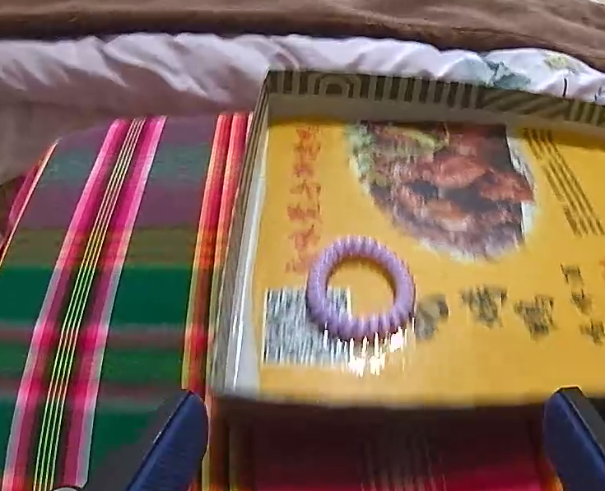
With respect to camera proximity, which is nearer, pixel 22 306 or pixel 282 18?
pixel 22 306

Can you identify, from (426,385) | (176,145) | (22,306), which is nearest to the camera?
(426,385)

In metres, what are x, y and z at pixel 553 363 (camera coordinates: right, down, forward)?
(0.112, 0.054, 0.205)

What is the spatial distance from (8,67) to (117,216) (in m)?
0.357

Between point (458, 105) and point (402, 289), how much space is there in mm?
169

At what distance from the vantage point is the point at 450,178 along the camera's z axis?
29.2 centimetres

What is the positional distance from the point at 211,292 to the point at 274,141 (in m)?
0.123

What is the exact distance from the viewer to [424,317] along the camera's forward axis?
8.76 inches

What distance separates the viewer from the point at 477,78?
1.710 ft

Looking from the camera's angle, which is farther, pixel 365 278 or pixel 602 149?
pixel 602 149

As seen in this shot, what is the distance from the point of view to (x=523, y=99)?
324 mm

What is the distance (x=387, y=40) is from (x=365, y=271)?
40.5cm

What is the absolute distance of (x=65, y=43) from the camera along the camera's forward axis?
0.495 meters

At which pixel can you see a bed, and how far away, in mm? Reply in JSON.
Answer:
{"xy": [301, 11], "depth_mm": 565}

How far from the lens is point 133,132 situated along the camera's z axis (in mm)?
325

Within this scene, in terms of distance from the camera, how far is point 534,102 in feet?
1.064

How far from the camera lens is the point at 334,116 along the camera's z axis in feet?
1.102

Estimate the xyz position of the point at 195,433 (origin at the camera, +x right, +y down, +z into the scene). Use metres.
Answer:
(-0.026, 0.043, 0.110)

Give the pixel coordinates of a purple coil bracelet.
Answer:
[357,286]
